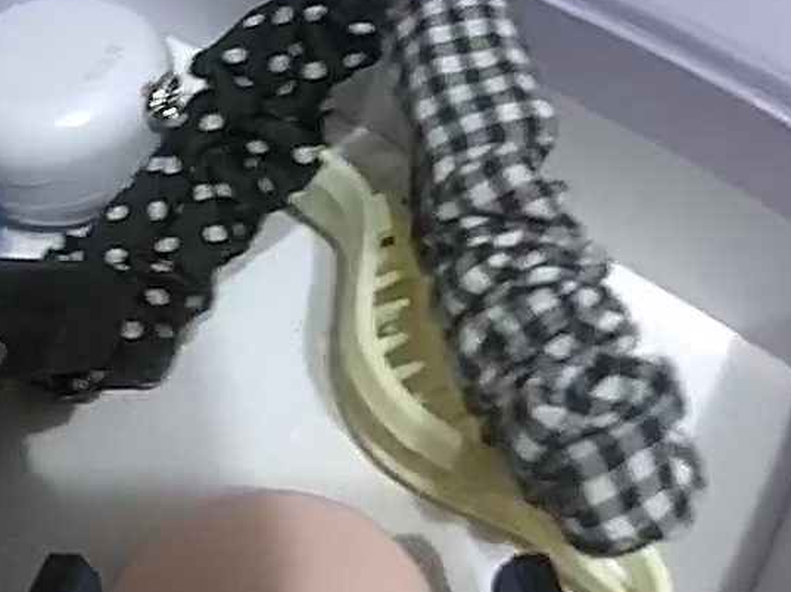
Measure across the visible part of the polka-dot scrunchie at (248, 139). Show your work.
True span ≈ 2.4 cm
Edges: (162, 135), (270, 214)
Apparent span = sqrt((270 - 162)^2 + (214 - 135)^2) = 134 px
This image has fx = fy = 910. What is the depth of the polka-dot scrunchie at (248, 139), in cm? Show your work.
Depth = focal length * true span / apparent span = 910 * 2.4 / 134 = 16.3 cm
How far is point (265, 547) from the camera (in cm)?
12.9
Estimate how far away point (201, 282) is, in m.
0.16
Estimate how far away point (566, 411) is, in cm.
11.1
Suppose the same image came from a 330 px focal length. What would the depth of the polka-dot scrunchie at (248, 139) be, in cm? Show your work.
Depth = focal length * true span / apparent span = 330 * 2.4 / 134 = 5.9 cm
